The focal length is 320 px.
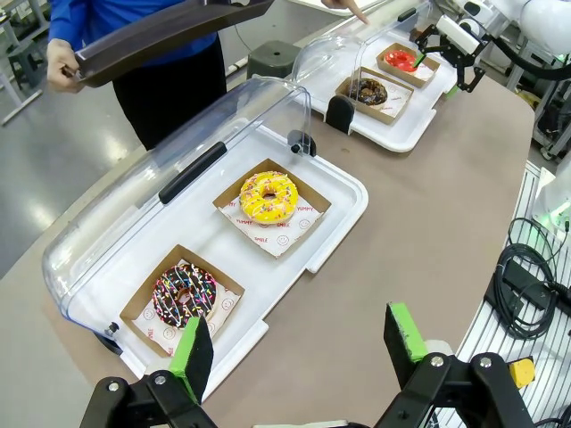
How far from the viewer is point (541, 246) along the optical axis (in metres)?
0.660

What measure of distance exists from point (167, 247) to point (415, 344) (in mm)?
456

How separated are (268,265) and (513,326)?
549mm

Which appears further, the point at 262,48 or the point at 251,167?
the point at 262,48

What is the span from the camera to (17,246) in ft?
4.631

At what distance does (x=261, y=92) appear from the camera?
0.411 metres

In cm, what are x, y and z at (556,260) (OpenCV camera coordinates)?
(71.9, 11.2, 63.3)

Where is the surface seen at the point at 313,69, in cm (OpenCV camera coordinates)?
(5.4, -28.1, 56.2)

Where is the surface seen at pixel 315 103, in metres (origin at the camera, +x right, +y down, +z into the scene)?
(0.063, -0.237, 0.639)

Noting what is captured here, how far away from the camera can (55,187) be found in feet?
5.320

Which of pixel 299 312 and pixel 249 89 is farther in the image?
pixel 299 312

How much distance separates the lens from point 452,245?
0.506m

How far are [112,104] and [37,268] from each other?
1.283m

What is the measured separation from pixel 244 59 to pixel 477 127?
1.893 m

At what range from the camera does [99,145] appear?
1.786 metres

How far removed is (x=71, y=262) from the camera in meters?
0.297

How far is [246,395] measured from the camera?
391mm

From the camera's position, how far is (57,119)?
193.8 centimetres

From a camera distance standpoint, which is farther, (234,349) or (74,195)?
(74,195)

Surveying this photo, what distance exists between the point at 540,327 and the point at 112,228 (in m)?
0.837

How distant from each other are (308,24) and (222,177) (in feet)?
8.297

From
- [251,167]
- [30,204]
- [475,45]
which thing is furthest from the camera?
[30,204]

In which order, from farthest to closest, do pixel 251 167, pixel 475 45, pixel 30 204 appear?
pixel 30 204, pixel 251 167, pixel 475 45
